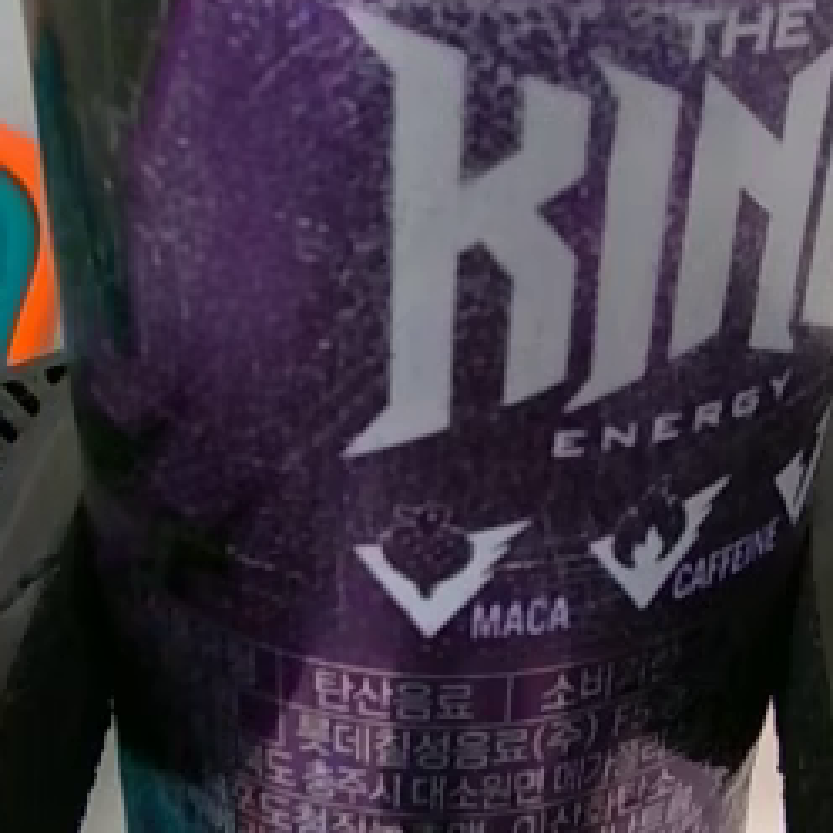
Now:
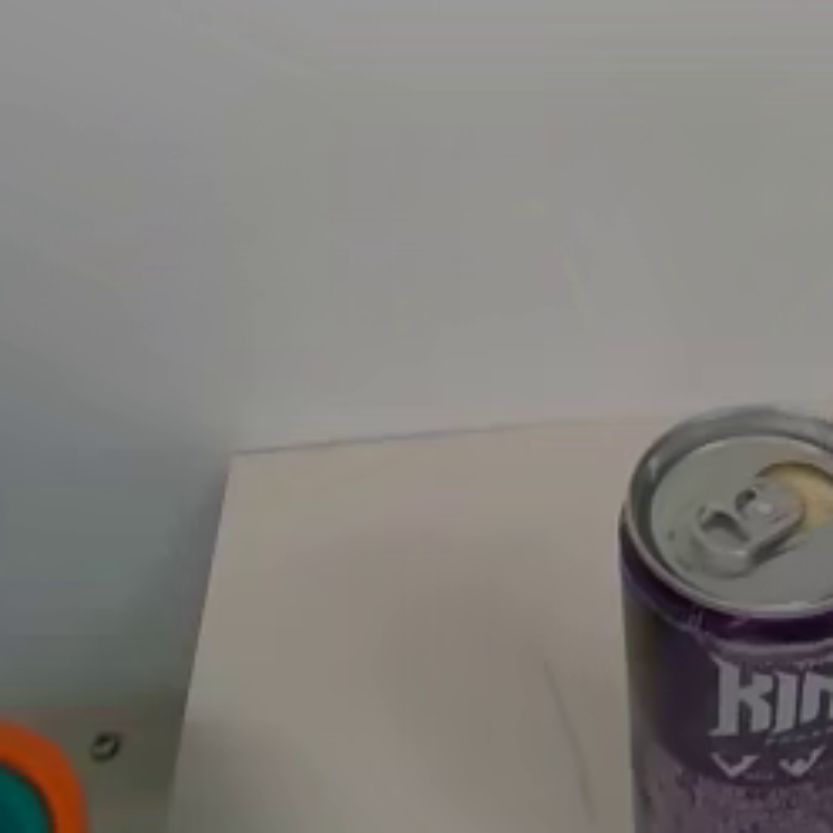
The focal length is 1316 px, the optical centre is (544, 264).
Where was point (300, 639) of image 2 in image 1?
hidden
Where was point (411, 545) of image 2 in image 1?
hidden
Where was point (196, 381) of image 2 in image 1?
out of view
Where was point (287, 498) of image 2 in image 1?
out of view
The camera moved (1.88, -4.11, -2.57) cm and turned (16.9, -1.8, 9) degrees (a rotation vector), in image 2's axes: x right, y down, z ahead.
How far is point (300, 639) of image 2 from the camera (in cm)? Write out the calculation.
Match in image 1: hidden, so can't triangulate
Depth ≈ 42.5 cm
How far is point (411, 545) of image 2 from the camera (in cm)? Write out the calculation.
Match in image 1: hidden, so can't triangulate
Depth ≈ 45.3 cm
